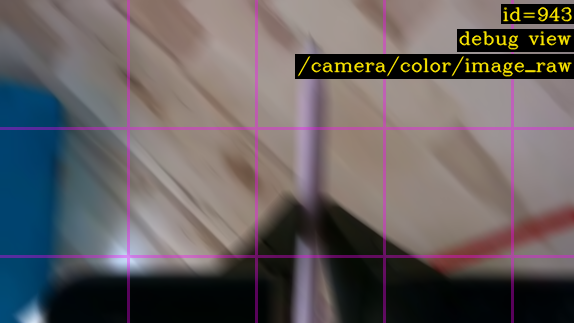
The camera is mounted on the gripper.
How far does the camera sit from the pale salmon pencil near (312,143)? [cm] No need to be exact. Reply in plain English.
10 cm.
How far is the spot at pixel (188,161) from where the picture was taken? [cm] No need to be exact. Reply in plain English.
Roughly 26 cm.
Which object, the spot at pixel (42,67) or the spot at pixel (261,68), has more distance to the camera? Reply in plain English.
the spot at pixel (42,67)
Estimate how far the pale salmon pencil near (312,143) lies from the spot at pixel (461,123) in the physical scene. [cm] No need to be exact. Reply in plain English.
Around 16 cm.
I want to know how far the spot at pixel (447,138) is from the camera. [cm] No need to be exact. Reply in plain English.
Around 21 cm.
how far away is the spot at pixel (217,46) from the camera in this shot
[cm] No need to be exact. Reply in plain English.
Depth: 24 cm.
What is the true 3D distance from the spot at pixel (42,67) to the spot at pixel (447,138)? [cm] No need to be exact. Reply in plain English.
They're about 37 cm apart.
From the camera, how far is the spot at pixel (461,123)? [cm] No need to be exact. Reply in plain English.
It's 21 cm away.
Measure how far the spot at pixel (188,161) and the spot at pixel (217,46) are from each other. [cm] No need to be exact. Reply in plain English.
About 10 cm apart.
